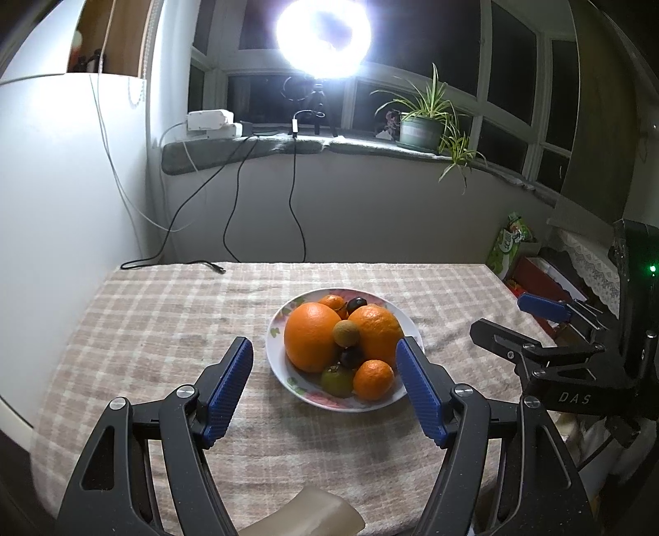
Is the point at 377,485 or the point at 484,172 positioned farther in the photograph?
the point at 484,172

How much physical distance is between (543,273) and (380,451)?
86.6 centimetres

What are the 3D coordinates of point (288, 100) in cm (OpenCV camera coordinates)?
(-19.2, -92.0, 110.8)

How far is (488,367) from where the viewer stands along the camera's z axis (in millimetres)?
276

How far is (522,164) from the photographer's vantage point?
143.3cm

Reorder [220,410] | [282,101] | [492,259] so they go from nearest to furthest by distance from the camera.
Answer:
1. [220,410]
2. [492,259]
3. [282,101]

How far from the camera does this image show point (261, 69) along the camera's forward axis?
940 millimetres

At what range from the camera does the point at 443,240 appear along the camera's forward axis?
2.611 ft

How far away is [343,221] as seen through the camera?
27.41 inches

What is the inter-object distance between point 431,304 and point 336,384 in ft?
0.79

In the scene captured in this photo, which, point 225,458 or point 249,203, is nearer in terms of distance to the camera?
point 225,458

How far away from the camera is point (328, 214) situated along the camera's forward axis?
2.223 ft

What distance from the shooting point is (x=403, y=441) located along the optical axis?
20.0cm

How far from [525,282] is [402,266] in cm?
66.1

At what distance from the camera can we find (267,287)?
38.5cm

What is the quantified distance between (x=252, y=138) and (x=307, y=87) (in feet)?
2.83

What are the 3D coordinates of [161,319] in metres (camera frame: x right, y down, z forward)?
(-0.229, 0.063, 0.297)

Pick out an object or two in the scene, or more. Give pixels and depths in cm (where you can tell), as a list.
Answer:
- flowered white plate [276,330]: 27.8 cm
- potted plant [419,128]: 61.5 cm
- green citrus [337,380]: 21.9 cm
- checked cloth [164,322]: 29.6 cm
- ring light [323,39]
